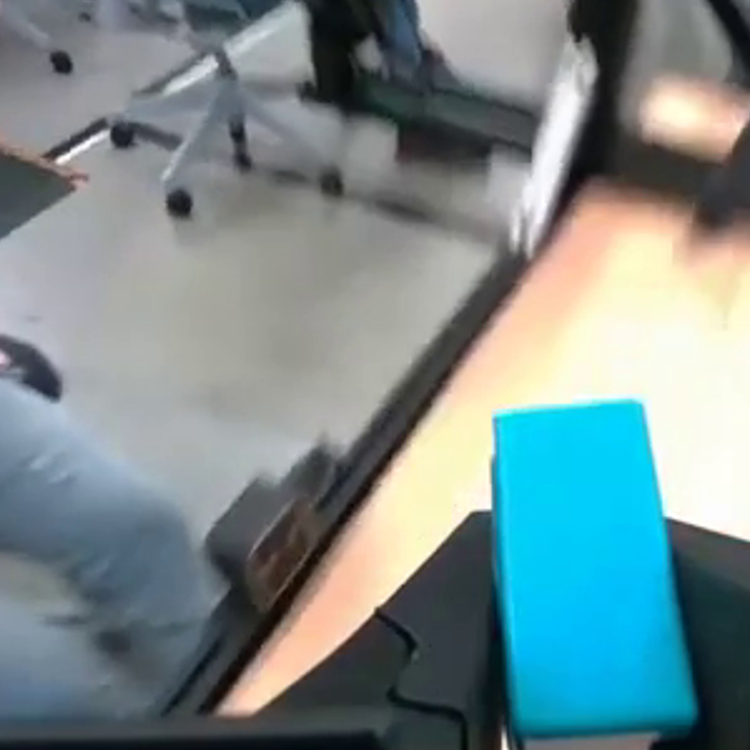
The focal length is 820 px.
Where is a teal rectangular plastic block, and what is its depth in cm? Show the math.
Pixel: (585, 620)
Endpoints: (503, 641), (680, 628)
Apparent span = √((680 − 503)² + (641 − 628)²) = 177 px
True span ≈ 1.7 cm
Depth = focal length × true span / apparent span = 820 × 1.7 / 177 = 7.9 cm
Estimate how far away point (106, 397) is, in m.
1.624
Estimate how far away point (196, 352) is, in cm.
171.8
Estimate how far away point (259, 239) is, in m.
1.982
